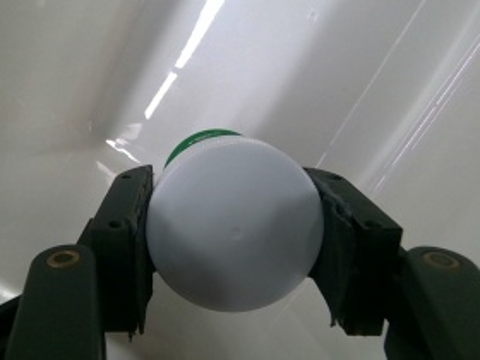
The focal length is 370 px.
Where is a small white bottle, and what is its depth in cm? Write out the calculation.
Position in the image: (237, 220)
Opposite edges: (195, 303), (273, 148)
Span in the image = √((273 − 195)² + (303 − 148)²) = 174 px
Actual span ≈ 4.2 cm
Depth = focal length × actual span ÷ span in the image = 370 × 4.2 ÷ 174 = 8.9 cm
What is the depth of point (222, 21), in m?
0.181
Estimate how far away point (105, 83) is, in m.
0.190
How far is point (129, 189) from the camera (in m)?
0.093
